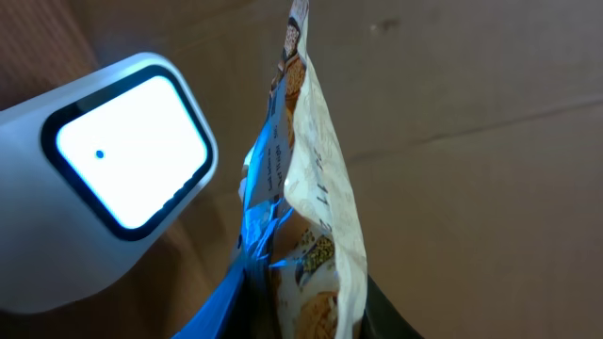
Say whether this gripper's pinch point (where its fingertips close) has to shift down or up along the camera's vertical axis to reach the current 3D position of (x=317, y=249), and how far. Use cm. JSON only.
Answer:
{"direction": "up", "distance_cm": 1.8}

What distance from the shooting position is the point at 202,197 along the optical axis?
29.6 centimetres

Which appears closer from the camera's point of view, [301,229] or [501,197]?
[301,229]

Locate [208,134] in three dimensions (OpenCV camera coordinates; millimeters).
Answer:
(-60, -23, 203)

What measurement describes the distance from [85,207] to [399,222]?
0.796 ft

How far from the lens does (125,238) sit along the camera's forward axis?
14.8 cm

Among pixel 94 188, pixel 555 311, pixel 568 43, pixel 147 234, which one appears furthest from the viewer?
pixel 555 311

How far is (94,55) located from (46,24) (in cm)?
3.6

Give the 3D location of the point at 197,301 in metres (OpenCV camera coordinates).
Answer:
(-0.096, 0.126, 0.287)

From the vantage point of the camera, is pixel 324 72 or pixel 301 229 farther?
pixel 324 72

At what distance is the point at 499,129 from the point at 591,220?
12.1 cm

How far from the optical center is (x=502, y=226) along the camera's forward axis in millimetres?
273

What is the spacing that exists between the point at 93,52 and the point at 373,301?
11.05 inches

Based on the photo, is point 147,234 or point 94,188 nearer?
point 94,188

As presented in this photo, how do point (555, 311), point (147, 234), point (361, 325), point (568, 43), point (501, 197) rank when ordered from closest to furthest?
point (361, 325) < point (147, 234) < point (568, 43) < point (501, 197) < point (555, 311)

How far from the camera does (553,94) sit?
0.748 ft

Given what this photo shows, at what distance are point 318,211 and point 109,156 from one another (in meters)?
0.123

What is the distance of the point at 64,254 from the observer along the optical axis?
0.439ft

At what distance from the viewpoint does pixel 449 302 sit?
31.1 cm

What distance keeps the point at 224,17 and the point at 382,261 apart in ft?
0.853

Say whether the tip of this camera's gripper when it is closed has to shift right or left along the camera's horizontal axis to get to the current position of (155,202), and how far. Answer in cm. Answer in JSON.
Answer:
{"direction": "left", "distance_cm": 7.7}

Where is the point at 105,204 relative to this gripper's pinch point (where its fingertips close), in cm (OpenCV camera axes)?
(-9.0, -1.8, 4.7)

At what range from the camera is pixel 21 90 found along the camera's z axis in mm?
183

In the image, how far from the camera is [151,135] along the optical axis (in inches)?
6.54

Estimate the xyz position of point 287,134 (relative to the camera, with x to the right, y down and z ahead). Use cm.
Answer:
(-0.3, -0.8, 7.7)

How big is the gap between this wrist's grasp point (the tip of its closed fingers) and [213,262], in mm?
249

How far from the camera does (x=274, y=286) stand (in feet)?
0.229
